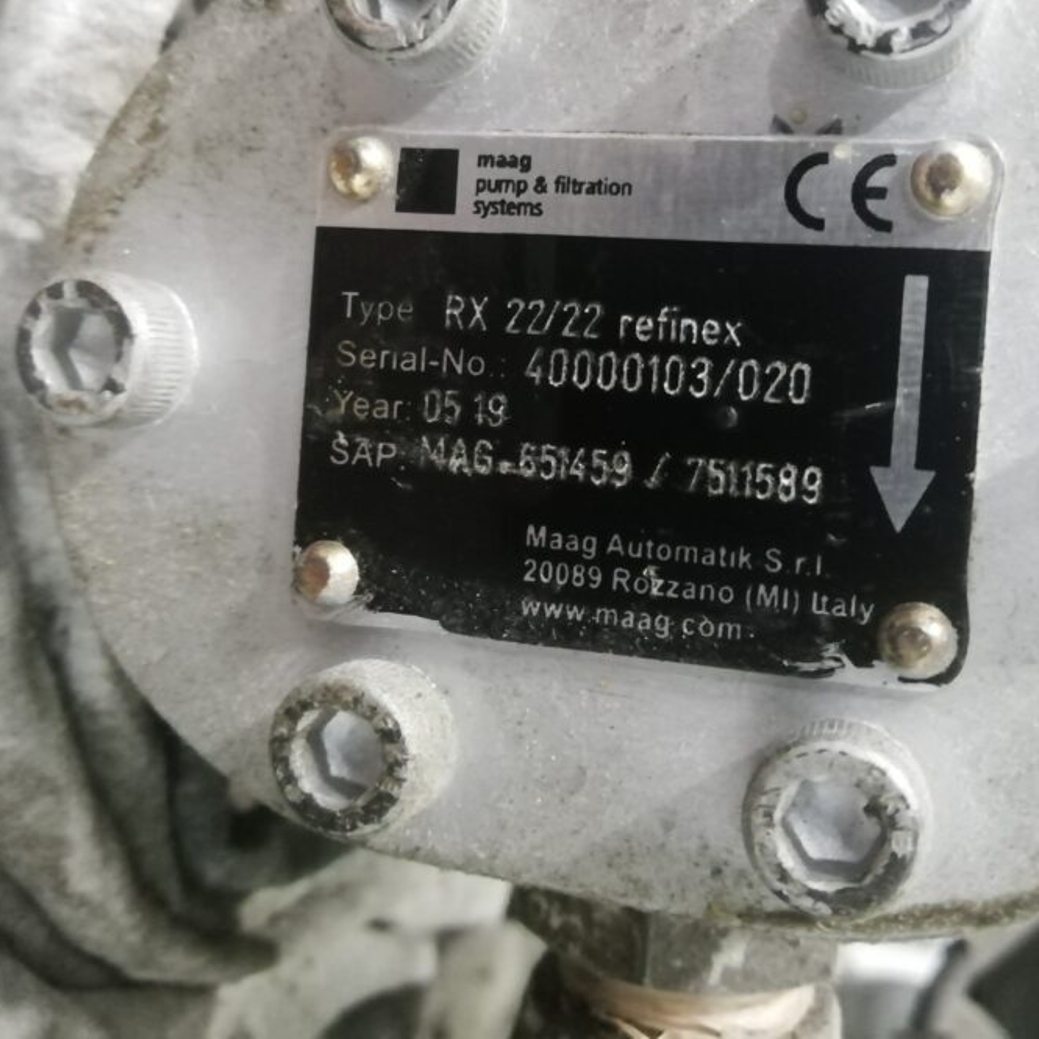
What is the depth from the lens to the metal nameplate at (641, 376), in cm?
13.9
